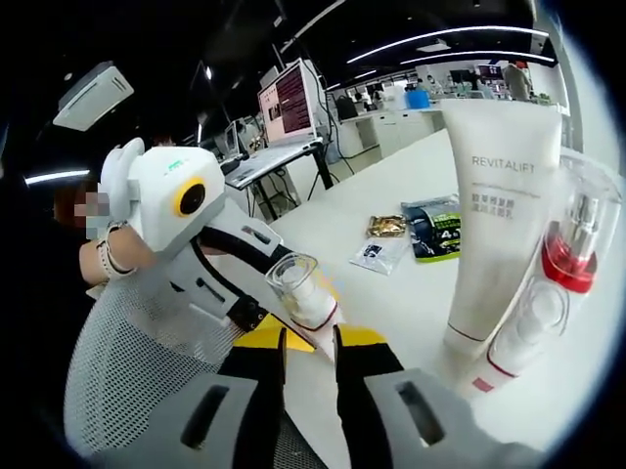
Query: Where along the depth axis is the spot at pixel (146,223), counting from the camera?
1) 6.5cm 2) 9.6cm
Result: 2)
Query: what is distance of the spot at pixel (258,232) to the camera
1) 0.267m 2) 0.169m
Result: 2)
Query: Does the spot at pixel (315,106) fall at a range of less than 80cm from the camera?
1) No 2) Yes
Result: 2)
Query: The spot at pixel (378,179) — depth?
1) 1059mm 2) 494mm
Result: 2)
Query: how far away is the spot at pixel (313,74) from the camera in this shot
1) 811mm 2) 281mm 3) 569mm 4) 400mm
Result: 4)
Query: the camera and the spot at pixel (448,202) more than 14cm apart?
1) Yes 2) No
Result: 1)
